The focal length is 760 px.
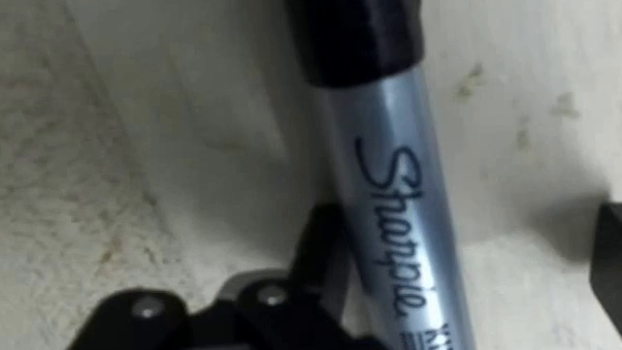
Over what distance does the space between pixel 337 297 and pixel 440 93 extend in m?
0.054

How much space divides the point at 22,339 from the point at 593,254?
0.127 m

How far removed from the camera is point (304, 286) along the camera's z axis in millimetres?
124

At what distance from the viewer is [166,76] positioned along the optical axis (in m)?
0.149

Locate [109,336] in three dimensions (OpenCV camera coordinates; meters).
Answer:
(-0.029, 0.023, 0.110)

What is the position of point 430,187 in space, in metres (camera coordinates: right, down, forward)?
(0.023, 0.002, 0.142)

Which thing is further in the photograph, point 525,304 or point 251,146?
point 525,304

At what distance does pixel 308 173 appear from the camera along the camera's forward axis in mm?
159

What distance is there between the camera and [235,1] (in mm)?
145

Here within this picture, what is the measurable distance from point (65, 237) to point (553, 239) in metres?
0.107

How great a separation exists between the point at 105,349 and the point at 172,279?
59 mm

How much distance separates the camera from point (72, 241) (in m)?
0.160

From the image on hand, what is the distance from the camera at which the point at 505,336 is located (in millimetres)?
179

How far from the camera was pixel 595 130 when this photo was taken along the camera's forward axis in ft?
0.528

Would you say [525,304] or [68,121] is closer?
[68,121]

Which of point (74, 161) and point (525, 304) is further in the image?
point (525, 304)

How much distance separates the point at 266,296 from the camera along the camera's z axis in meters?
0.123
